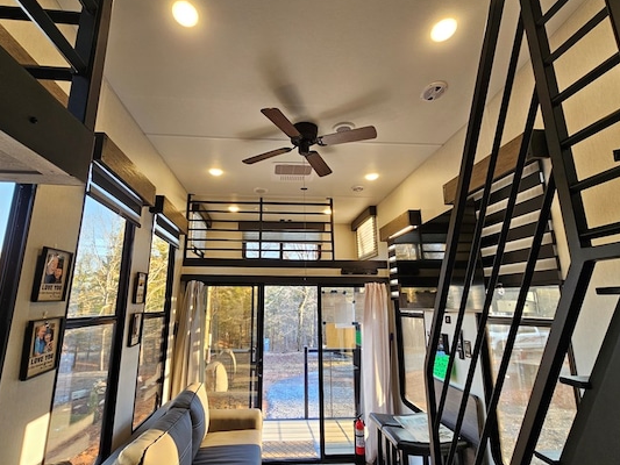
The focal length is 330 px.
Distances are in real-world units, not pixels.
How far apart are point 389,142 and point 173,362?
3550 mm

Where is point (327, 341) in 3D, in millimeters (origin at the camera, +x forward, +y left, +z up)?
(4386, -217, -1461)

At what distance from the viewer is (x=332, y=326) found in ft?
14.6

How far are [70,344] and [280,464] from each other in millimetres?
2966

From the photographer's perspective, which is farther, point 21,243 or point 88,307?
point 88,307

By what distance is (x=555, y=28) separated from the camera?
2.09 metres

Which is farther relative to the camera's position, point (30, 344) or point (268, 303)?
point (268, 303)

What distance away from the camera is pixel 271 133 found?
307 centimetres

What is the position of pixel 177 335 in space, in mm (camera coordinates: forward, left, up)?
(4016, 1688, -1305)

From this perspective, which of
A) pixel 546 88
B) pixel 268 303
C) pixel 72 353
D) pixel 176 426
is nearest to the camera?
pixel 546 88

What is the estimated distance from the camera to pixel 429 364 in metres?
1.61

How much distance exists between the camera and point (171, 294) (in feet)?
12.6

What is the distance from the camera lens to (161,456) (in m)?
1.95

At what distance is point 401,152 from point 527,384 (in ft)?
7.45

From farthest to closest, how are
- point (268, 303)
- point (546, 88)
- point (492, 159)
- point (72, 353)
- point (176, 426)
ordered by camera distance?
point (268, 303) > point (176, 426) > point (72, 353) > point (492, 159) > point (546, 88)

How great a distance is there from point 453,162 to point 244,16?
2.20 meters

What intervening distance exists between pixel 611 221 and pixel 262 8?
2098 mm

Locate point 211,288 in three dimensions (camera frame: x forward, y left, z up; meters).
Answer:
(4.36, 1.36, -0.77)

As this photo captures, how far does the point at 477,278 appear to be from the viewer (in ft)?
9.18

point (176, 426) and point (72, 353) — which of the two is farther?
point (176, 426)

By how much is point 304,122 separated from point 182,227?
205 centimetres

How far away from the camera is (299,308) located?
4456 mm

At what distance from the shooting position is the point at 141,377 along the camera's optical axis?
10.1ft
